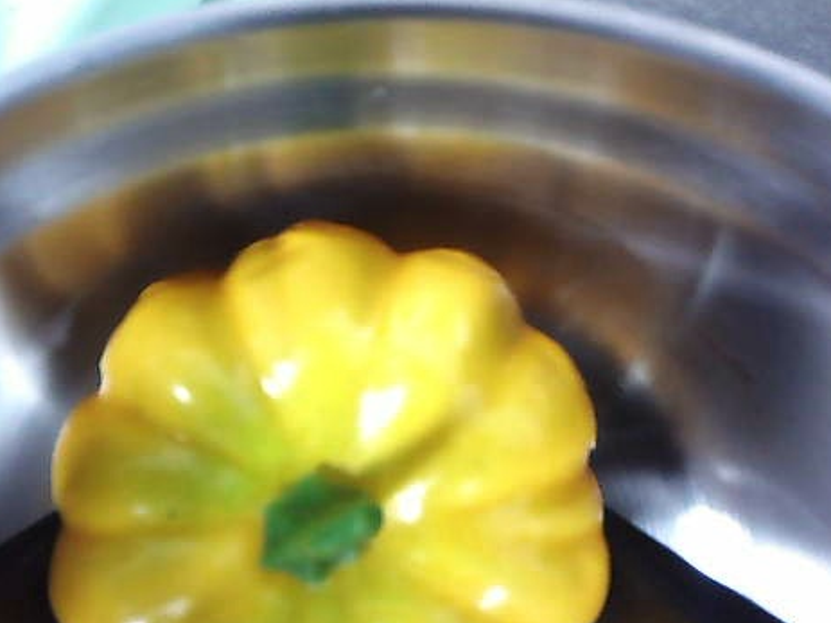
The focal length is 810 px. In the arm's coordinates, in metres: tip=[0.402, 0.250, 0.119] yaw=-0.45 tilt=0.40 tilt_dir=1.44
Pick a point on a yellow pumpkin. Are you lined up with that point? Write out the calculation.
Yellow pumpkin: at (331, 503)
Spot straight below the gripper: (331, 532)
Error right in the picture ≈ 0.003 m
Error up in the picture ≈ 0.009 m
Picture right, in the arm's axes = (cos(yaw), sin(yaw)) = (cos(-0.45), sin(-0.45)) = (0.900, -0.435)
Picture up, in the arm's axes = (-sin(yaw), cos(yaw)) = (0.435, 0.900)
Move = error right × picture right + error up × picture up = 0.003 × (0.900, -0.435) + 0.009 × (0.435, 0.900) = (0.007, 0.007) m
Goal = tip + move = (0.402, 0.250) + (0.007, 0.007) = (0.409, 0.257) m
Distance to move = √(0.007² + 0.007²) = 0.010 m
Lined up (within 0.02 m)? 0.010 < 0.02, so yes
